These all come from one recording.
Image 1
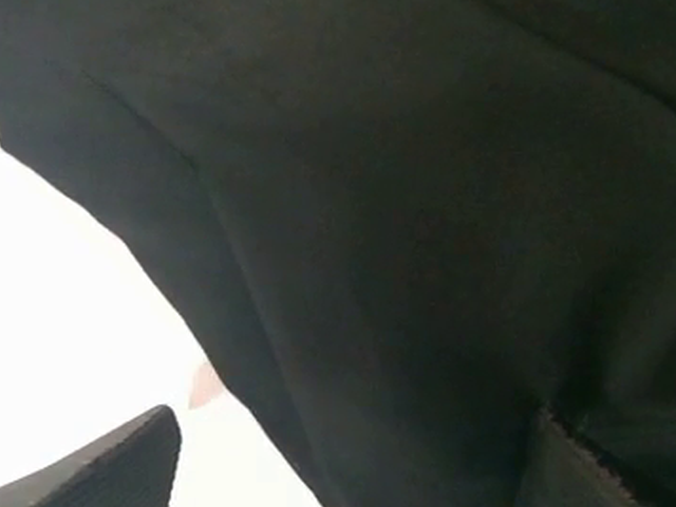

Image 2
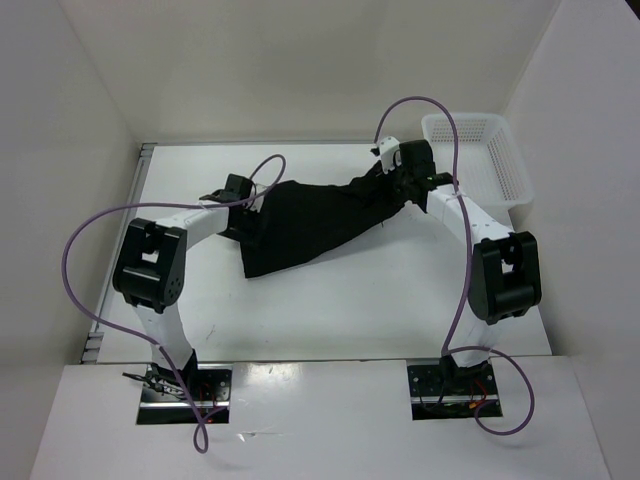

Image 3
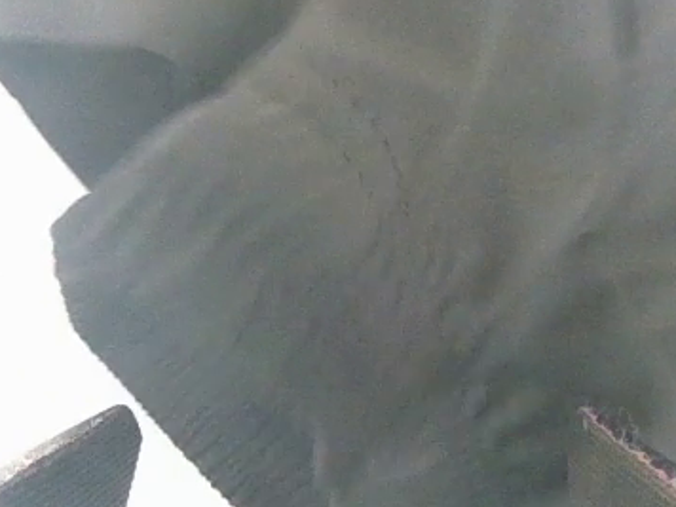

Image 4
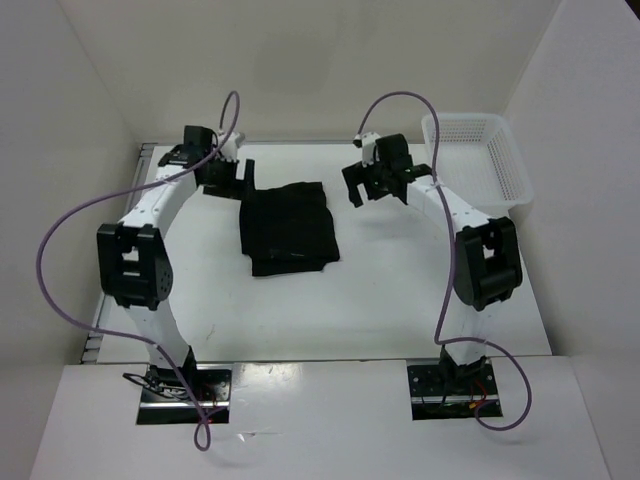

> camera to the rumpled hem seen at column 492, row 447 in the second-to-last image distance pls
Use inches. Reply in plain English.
The range from the camera to the rumpled hem seen at column 492, row 447 in the second-to-last image is 5.8 inches.
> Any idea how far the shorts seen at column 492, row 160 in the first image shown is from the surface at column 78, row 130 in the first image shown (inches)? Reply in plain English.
As the crow flies, the shorts seen at column 492, row 160 in the first image shown to the surface at column 78, row 130 in the first image shown is 3.0 inches.
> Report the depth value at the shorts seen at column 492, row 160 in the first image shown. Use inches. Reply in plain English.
The photo places the shorts seen at column 492, row 160 in the first image shown at a depth of 5.2 inches.
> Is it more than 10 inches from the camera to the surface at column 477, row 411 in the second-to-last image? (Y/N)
N.
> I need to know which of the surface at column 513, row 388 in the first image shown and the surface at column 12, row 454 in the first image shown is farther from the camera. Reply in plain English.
Between the surface at column 513, row 388 in the first image shown and the surface at column 12, row 454 in the first image shown, the greater distance from the camera belongs to the surface at column 12, row 454 in the first image shown.
